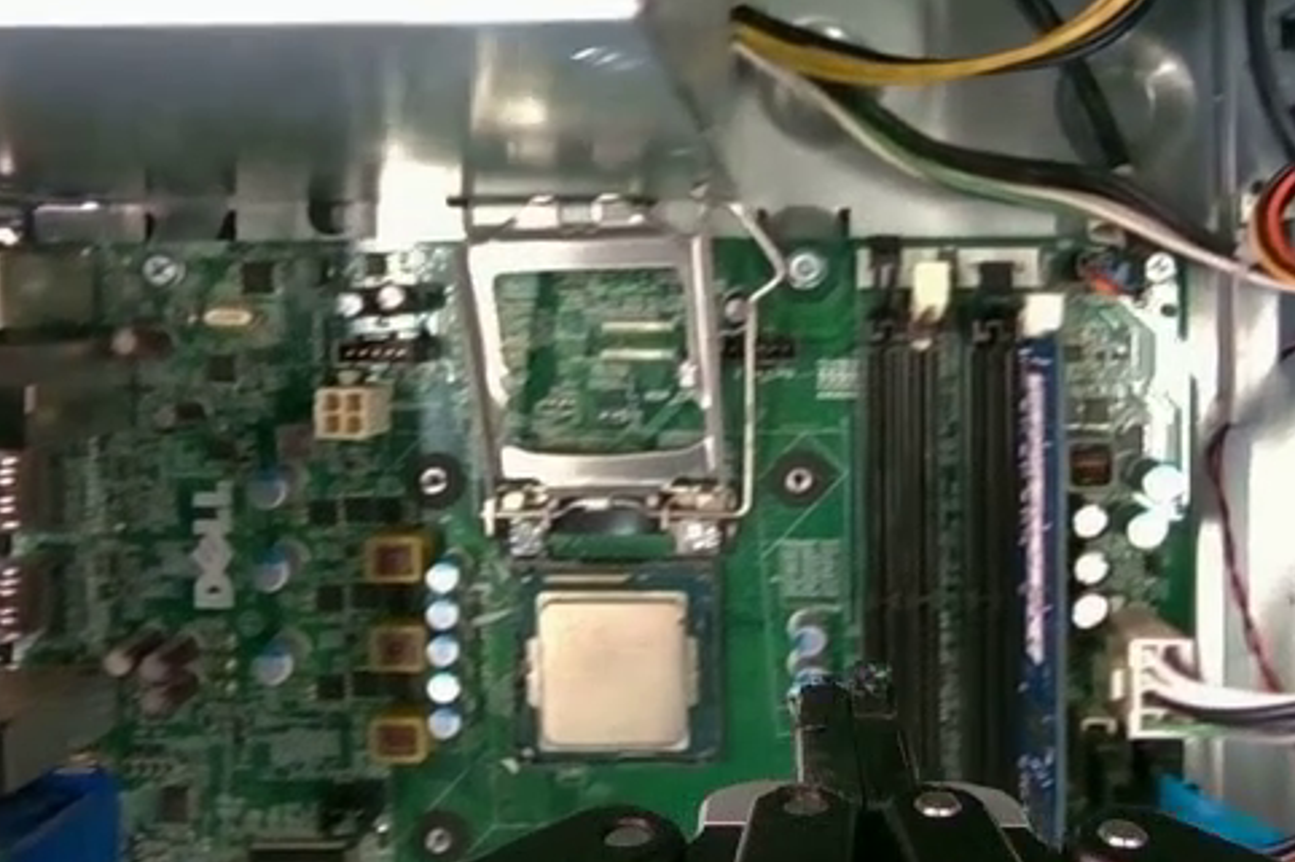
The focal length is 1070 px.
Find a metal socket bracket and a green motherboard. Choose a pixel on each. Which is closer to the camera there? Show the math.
Metal socket bracket: at (603, 234), depth ≈ 19.4 cm
Green motherboard: at (369, 691), depth ≈ 22.0 cm
Compare the depths: 19.4 < 22.0
Closer to the camera: metal socket bracket
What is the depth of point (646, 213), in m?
0.196
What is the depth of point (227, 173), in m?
0.179
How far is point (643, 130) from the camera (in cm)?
12.9
